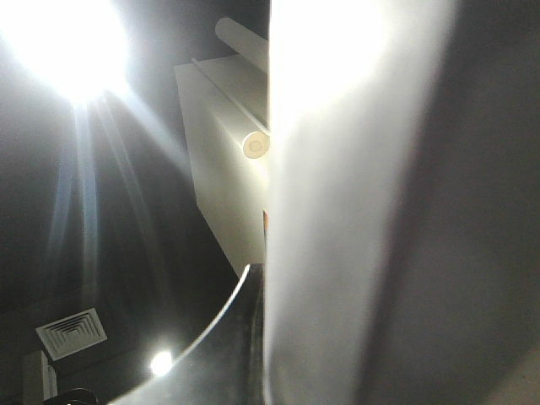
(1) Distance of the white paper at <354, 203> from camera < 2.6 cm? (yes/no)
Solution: No.
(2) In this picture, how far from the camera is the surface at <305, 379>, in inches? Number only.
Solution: 2.8
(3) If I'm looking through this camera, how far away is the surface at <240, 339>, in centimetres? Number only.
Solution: 8.2
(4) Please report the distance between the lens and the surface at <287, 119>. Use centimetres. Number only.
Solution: 6.7
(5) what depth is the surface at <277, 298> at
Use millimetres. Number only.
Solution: 76
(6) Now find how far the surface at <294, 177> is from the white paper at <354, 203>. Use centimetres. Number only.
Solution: 1.5
